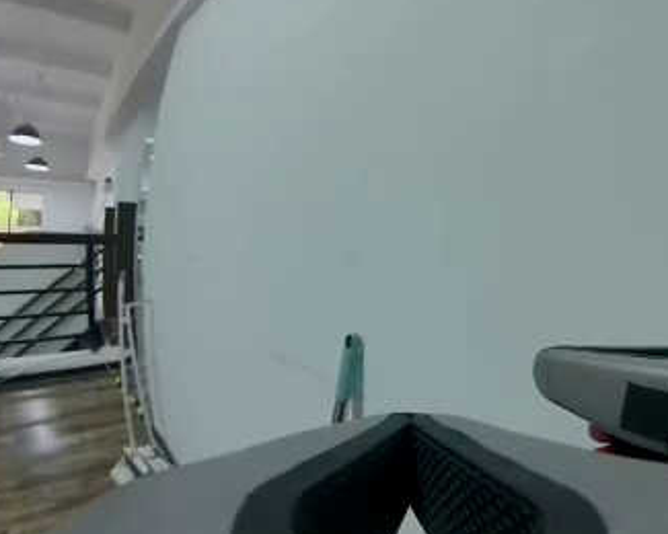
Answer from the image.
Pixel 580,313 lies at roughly 22 cm from the camera.
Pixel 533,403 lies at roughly 25 cm from the camera.
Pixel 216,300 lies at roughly 76 cm from the camera.
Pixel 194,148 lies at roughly 93 cm from the camera.
